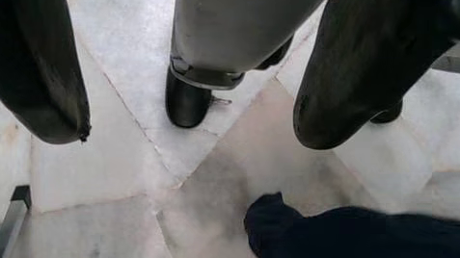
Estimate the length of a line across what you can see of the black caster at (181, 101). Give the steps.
Actual size ≈ 6.8 cm
Edge pixels: (166, 93), (205, 114)
Size in the image = √((205 − 166)² + (114 − 93)²) = 44 px
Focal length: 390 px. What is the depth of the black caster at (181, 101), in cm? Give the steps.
Distance = focal length × actual size / size in the image = 390 × 6.8 / 44 = 60.3 cm
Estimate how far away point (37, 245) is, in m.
0.610
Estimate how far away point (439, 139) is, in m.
0.634
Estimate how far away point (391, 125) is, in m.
0.630
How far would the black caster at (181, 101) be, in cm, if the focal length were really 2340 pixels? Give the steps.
Distance = focal length × actual size / size in the image = 2340 × 6.8 / 44 = 361.6 cm
